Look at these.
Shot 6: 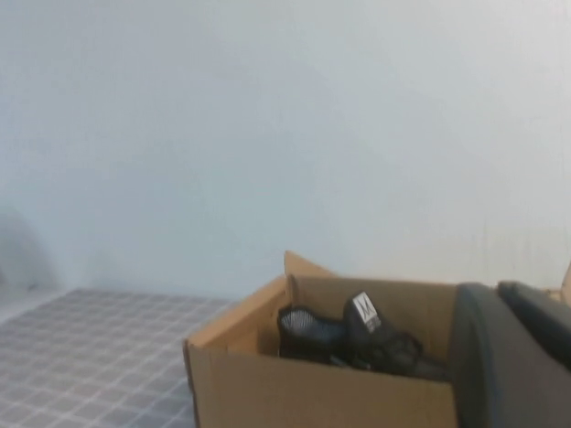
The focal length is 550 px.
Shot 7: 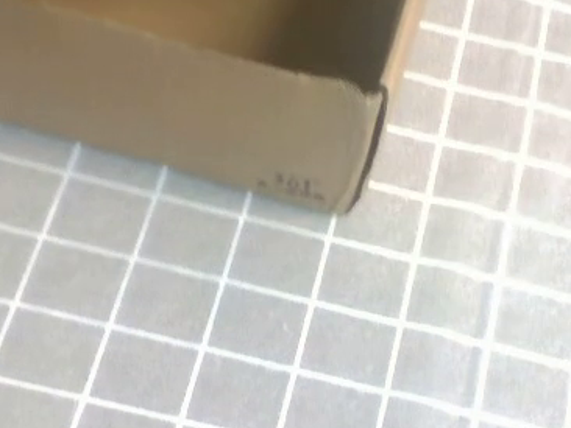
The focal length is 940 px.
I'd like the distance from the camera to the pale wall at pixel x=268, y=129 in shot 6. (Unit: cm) 83.5 centimetres
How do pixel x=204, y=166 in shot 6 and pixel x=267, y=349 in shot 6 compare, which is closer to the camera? pixel x=267, y=349 in shot 6
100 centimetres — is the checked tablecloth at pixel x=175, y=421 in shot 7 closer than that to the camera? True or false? true
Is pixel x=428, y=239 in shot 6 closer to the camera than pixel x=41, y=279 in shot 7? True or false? false
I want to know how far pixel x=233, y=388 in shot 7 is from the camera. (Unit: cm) 46.6 centimetres
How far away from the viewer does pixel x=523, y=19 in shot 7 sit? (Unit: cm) 57.9 centimetres
